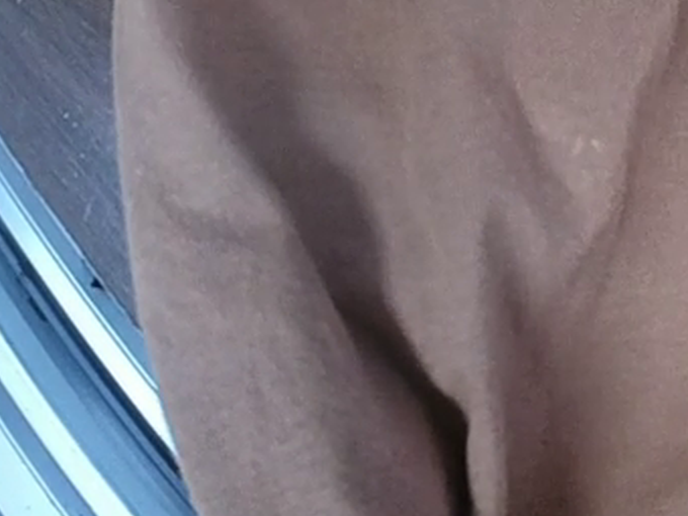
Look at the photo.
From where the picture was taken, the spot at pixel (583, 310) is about 9 cm away.
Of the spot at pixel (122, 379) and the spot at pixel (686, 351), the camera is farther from the spot at pixel (122, 379).
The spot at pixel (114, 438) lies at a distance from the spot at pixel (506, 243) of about 11 cm.
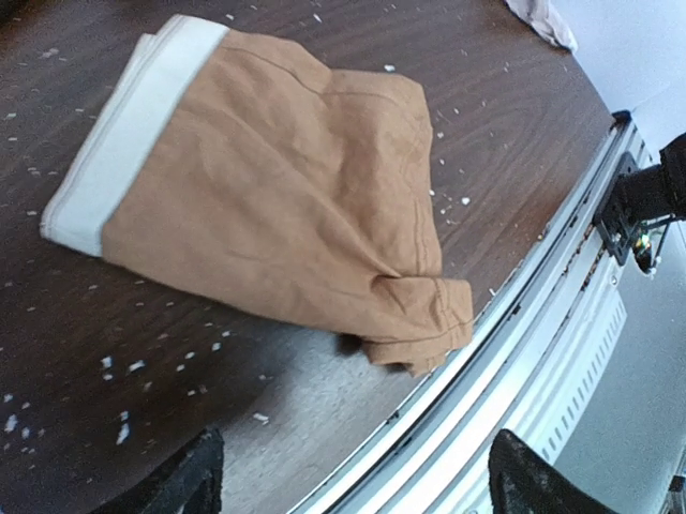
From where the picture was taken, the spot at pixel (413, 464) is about 20 cm away.
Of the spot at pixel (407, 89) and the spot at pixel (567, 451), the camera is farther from the spot at pixel (567, 451).
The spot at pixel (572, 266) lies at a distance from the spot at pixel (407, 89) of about 22 cm.
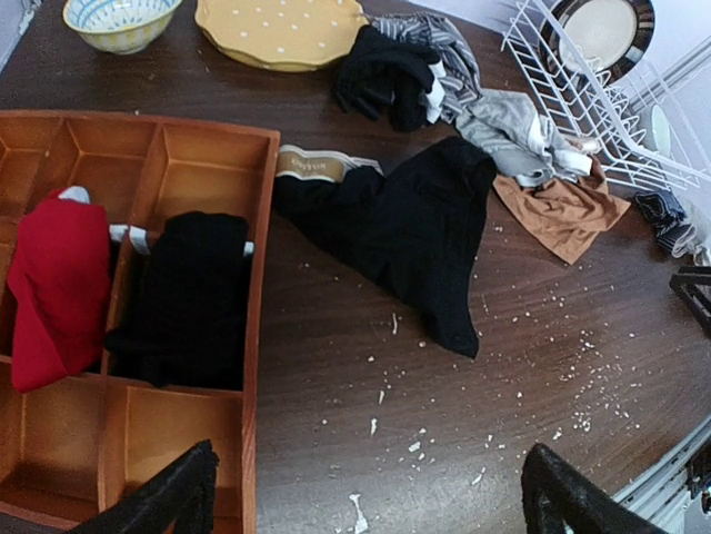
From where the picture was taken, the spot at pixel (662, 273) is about 47 cm away.
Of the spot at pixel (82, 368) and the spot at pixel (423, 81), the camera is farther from the spot at pixel (423, 81).
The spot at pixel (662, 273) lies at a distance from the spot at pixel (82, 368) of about 71 cm.
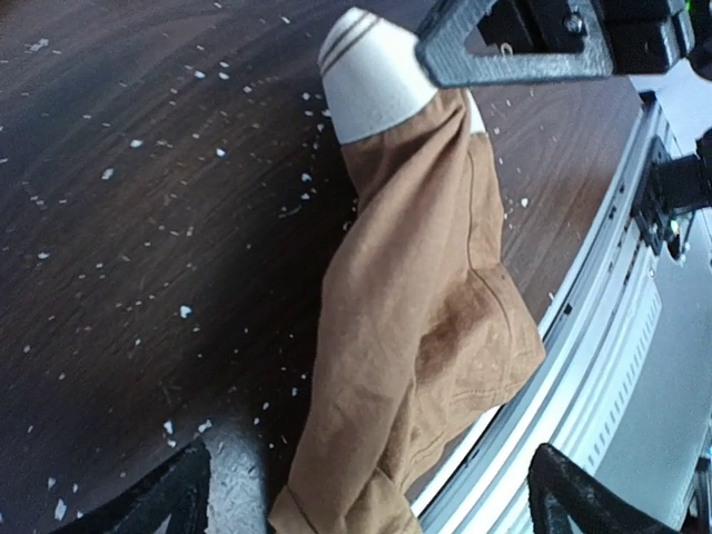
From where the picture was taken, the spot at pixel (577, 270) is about 26 cm away.
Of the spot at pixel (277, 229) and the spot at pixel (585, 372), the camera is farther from the spot at pixel (585, 372).
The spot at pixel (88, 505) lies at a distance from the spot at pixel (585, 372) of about 33 cm.
